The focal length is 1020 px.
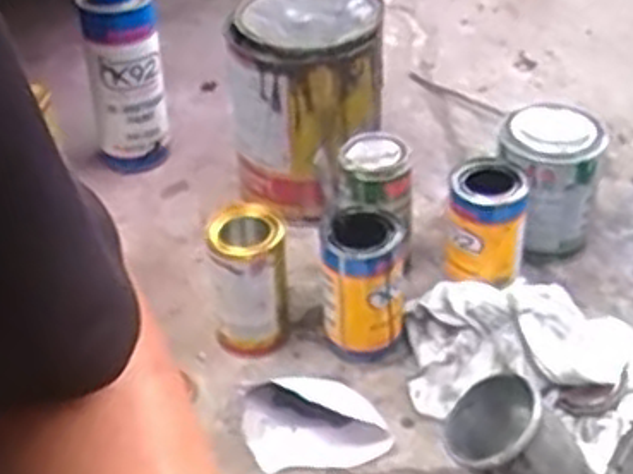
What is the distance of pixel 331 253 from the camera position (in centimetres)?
88.5

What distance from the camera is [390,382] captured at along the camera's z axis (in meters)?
0.923

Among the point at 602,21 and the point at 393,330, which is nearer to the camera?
the point at 393,330

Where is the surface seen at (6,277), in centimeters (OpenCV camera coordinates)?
(-8.2, 1.1, 27.0)

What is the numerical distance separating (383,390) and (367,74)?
1.046ft

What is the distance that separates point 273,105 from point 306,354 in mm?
248

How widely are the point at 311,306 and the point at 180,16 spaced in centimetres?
72.3

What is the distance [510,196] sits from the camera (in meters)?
0.928

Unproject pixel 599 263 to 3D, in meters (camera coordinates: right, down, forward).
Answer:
(0.283, 0.026, 1.028)

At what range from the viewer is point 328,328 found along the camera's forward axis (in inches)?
37.16

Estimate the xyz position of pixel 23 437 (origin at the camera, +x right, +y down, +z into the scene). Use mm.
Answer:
(-91, 62, 316)

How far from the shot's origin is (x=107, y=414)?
0.317 metres

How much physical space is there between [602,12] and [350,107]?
0.593 m

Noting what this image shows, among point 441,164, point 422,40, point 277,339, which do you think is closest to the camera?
point 277,339

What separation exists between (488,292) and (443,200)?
18.7cm

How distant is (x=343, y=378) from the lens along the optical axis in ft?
3.038

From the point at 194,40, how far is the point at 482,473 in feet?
3.153

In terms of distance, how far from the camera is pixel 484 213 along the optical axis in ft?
3.056

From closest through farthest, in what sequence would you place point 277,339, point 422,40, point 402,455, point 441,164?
point 402,455 < point 277,339 < point 441,164 < point 422,40

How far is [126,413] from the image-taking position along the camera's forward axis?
0.319 m

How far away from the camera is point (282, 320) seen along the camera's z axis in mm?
966

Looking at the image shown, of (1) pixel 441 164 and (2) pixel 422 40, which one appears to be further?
(2) pixel 422 40

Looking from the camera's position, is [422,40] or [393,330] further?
[422,40]
